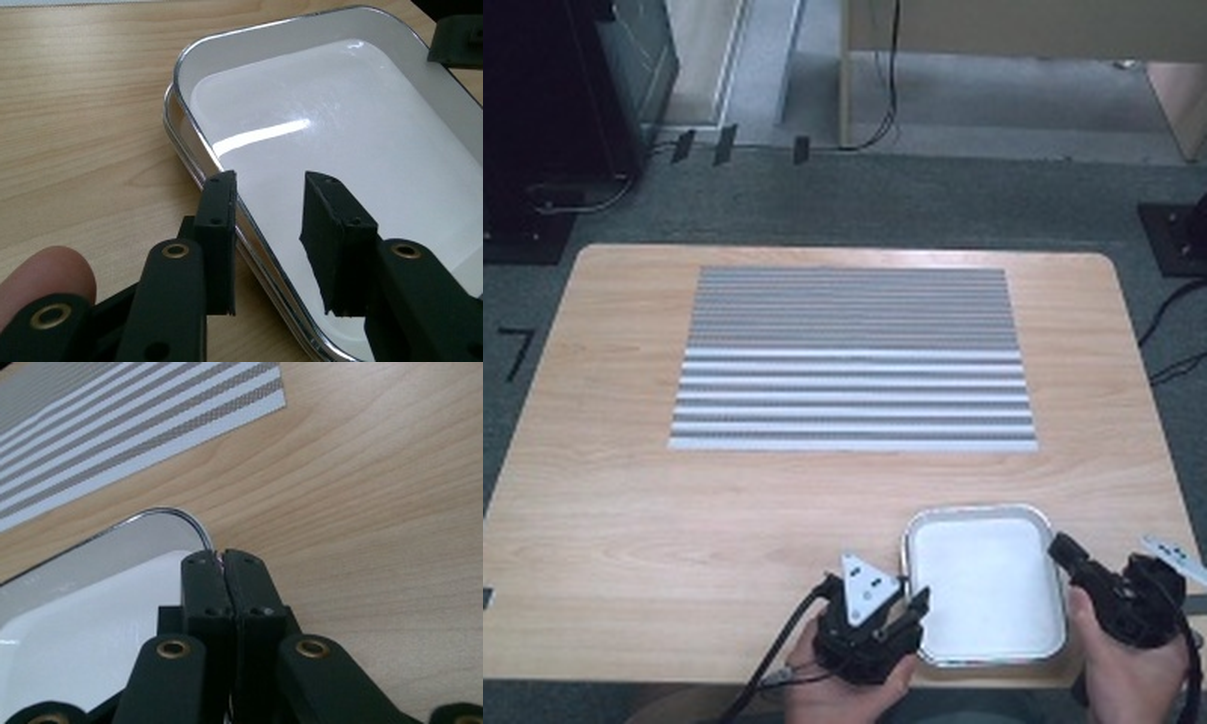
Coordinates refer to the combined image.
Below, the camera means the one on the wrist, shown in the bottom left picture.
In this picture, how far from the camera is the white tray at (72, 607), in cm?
~18.3cm.
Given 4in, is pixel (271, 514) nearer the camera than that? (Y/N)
N.
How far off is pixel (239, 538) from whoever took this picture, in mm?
~184mm.
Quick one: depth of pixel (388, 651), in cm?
~13.3cm.
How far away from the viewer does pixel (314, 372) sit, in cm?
~22.3cm.
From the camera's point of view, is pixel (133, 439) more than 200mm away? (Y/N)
Y.
